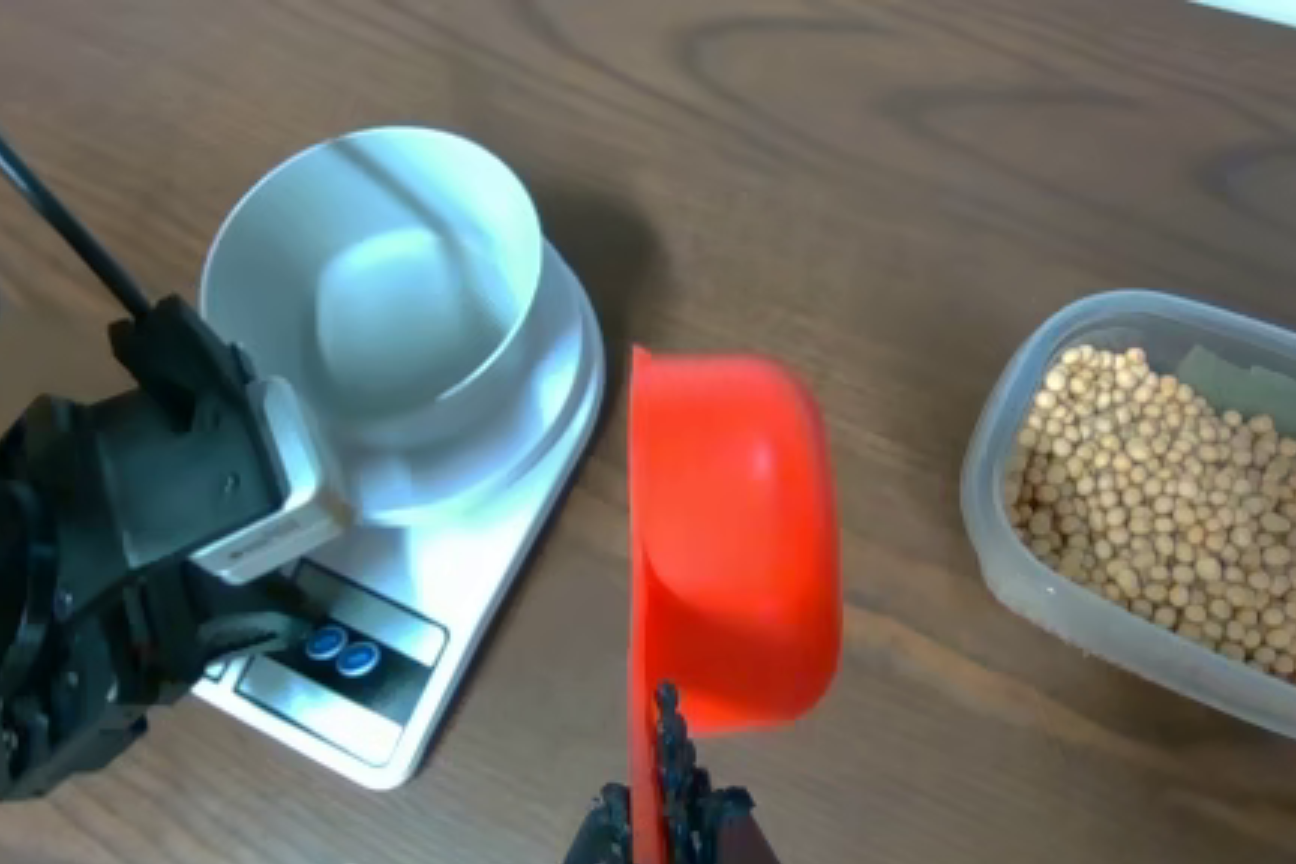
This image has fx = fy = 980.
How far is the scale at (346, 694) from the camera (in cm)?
36.4
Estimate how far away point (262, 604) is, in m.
0.317
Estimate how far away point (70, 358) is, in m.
0.433
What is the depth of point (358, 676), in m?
0.352
